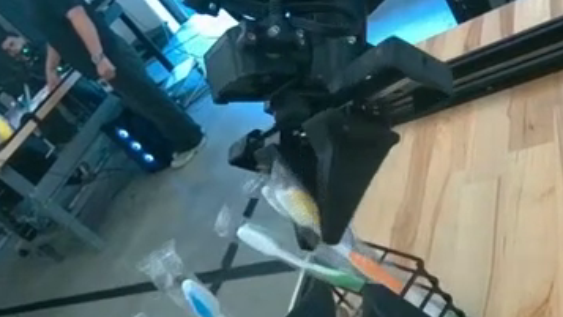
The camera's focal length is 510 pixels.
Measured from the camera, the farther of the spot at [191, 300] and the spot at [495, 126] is the spot at [495, 126].
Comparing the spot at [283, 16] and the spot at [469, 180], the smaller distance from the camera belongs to the spot at [283, 16].
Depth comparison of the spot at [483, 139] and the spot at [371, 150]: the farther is the spot at [483, 139].
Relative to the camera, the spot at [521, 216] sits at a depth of 43.4cm.
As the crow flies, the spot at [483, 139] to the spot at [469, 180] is 5.8cm.
